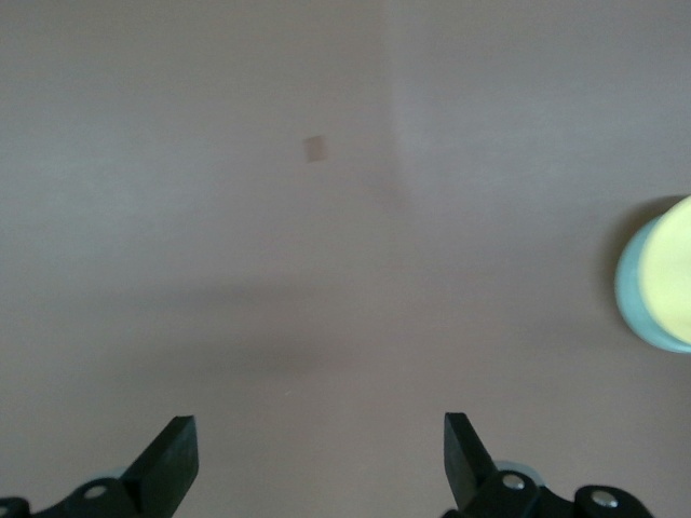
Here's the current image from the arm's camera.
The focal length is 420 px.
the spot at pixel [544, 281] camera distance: 20.3 in
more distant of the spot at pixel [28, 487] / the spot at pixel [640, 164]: The spot at pixel [28, 487]
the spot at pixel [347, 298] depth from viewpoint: 21.1 in
